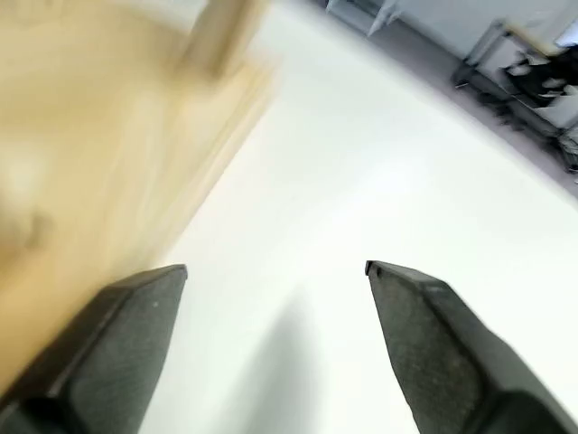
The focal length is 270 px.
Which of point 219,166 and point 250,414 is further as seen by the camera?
point 219,166

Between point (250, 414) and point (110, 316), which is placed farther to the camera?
point (250, 414)

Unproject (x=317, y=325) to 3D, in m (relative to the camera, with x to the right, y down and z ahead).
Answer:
(0.015, 0.041, 0.127)

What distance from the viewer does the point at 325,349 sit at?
12.2 centimetres

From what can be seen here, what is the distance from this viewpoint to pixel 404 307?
76mm

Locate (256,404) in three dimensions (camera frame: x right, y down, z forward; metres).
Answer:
(-0.011, 0.062, 0.103)

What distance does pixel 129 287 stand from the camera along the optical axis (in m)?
0.067

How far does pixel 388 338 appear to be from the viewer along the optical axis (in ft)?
0.286

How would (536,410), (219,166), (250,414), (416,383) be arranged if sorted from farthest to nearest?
1. (219,166)
2. (250,414)
3. (416,383)
4. (536,410)

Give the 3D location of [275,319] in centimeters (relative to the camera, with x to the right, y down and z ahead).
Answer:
(-0.5, 3.7, 12.3)

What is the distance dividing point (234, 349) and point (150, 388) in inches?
1.54

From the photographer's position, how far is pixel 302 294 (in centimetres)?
13.4

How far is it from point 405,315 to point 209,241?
92 millimetres

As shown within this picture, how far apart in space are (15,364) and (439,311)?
126 millimetres

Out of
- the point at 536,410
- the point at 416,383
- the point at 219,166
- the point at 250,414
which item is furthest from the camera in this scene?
the point at 219,166

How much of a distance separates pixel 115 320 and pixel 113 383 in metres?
0.014

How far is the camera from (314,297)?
135 mm

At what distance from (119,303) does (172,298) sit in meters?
0.025

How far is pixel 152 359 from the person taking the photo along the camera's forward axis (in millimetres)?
76

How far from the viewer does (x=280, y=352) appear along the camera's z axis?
116 millimetres

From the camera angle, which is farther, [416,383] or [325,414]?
[325,414]

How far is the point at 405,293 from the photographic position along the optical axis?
7.5cm

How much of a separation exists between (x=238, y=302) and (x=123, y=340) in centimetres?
6.2
